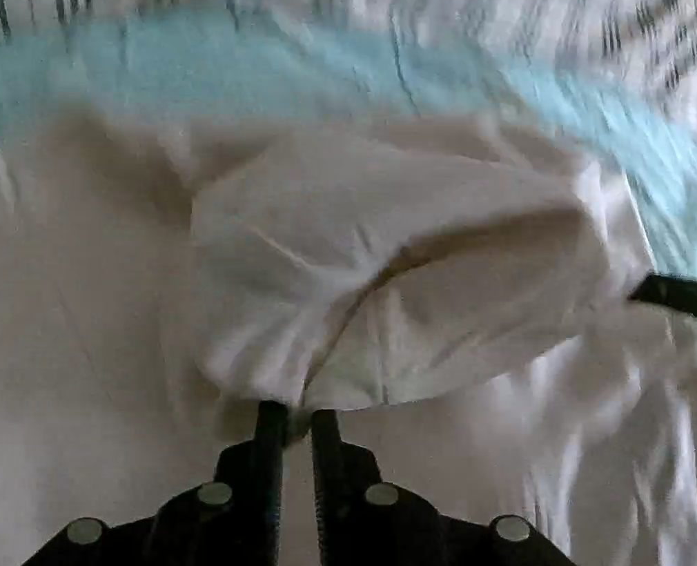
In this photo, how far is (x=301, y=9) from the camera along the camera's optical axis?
0.32 meters

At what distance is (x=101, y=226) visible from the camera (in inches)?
7.36

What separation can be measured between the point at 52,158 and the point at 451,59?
0.35 metres

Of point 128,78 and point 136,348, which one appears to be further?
point 128,78

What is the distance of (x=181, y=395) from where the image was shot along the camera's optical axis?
15.3 centimetres

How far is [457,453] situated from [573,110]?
39.9 centimetres

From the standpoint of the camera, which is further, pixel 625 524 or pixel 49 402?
pixel 625 524

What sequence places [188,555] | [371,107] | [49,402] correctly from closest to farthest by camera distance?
[188,555] → [49,402] → [371,107]

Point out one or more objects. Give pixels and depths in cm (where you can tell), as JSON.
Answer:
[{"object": "teal bed sheet", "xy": [177, 52], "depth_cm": 27.9}, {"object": "pale pink garment", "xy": [370, 280]}]

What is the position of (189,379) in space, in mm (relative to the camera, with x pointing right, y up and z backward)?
(-62, -38, -156)

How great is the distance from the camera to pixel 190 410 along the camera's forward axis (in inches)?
5.94

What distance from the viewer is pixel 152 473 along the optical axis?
132 mm

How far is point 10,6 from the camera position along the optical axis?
21.9 cm

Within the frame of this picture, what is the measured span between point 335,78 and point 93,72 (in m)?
0.19

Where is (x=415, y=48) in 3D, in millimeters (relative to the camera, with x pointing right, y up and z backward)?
(68, 218, -355)

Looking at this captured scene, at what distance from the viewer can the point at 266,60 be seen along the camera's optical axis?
0.981 feet

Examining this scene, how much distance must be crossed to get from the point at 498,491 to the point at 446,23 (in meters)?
0.41

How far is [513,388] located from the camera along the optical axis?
20.3cm
